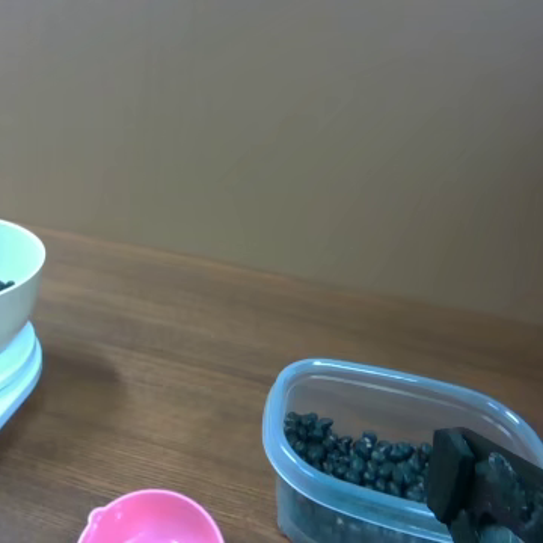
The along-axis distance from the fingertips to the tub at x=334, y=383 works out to 19.8 cm.
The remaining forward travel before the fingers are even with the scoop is 10.3 cm.
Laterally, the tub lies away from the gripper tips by 8.5 cm right.
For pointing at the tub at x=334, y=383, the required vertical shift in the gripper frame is down.
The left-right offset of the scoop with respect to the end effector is 2.7 cm left.
